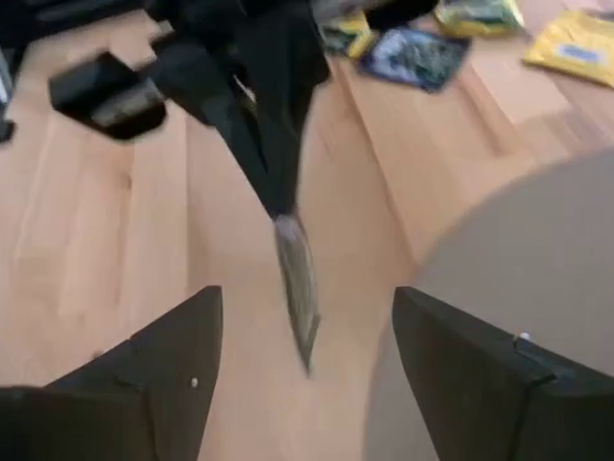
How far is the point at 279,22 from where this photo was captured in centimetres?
16.2

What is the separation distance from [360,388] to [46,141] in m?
0.348

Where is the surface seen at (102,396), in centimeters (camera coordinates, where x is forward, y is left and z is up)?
(4.3, 2.2, -1.8)

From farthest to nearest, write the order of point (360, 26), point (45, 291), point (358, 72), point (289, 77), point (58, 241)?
point (360, 26)
point (358, 72)
point (58, 241)
point (45, 291)
point (289, 77)

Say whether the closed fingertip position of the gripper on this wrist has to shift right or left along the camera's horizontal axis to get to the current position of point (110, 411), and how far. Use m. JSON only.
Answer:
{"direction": "left", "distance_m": 0.023}

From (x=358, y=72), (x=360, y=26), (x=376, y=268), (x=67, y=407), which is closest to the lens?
(x=67, y=407)

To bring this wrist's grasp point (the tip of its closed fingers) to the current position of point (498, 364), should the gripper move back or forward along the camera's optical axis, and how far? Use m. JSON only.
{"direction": "back", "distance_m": 0.041}

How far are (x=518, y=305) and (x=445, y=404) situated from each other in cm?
16.5

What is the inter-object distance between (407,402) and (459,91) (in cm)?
22.8

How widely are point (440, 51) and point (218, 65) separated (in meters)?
0.233

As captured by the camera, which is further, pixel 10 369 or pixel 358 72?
pixel 358 72

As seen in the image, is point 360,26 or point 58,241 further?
point 360,26

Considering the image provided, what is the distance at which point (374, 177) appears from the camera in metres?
0.286

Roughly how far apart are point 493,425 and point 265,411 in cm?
16.4

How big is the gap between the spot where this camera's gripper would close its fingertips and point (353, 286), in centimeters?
13.8

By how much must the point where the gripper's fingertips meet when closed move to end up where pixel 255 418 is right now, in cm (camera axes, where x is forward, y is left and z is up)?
(10.3, 2.9, -7.8)

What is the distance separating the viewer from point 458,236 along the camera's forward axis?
25.3 cm

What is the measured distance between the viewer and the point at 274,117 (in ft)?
0.557

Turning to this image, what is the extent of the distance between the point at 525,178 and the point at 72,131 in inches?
14.61

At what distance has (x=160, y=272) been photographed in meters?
0.269

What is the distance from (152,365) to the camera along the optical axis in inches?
2.44

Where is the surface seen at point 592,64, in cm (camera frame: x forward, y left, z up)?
(30.7, -20.0, 11.7)

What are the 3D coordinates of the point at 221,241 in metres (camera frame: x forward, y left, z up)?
(0.275, 0.058, -0.007)

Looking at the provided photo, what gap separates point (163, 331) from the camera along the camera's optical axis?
7.4 cm

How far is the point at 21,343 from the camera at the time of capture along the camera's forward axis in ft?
0.833

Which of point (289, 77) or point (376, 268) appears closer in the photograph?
point (289, 77)

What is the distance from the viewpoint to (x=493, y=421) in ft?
0.231
